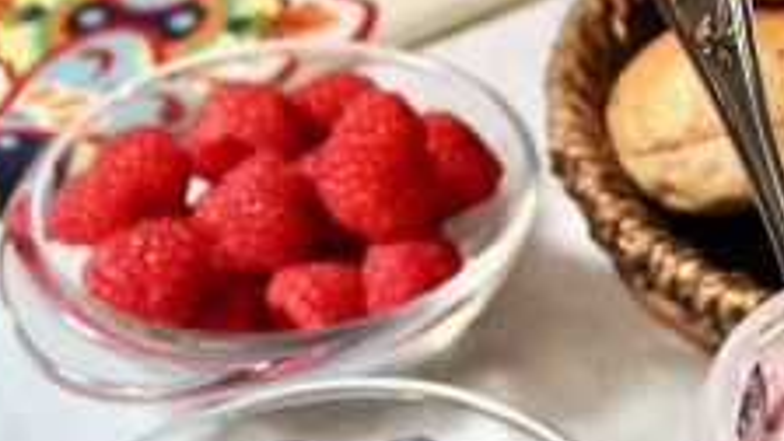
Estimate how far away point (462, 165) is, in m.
0.53
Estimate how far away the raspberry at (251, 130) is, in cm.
53.6
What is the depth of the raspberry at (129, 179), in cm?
52.2
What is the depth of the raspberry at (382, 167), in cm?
51.1
